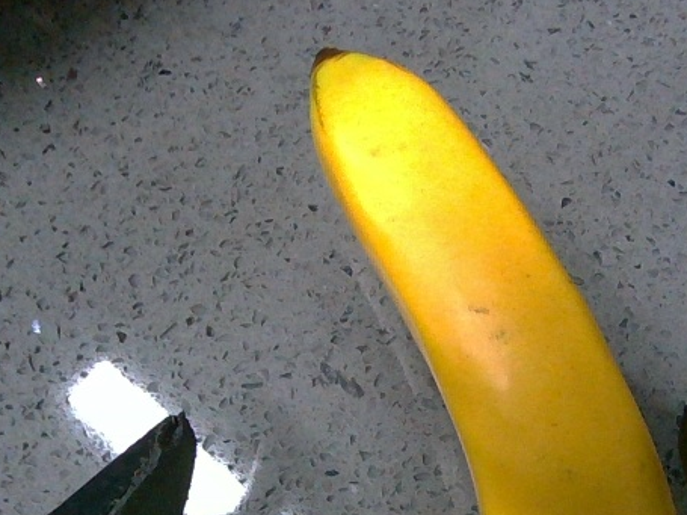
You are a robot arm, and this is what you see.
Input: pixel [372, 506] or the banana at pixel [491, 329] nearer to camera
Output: the banana at pixel [491, 329]
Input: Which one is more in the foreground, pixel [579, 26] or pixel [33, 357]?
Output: pixel [33, 357]
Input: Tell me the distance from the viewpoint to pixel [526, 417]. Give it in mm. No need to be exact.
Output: 99 millimetres
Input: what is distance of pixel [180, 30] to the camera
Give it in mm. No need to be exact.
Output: 178 millimetres
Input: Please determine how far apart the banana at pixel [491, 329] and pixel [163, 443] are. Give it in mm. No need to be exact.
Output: 57 millimetres
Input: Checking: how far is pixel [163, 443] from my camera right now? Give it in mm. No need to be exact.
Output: 89 millimetres
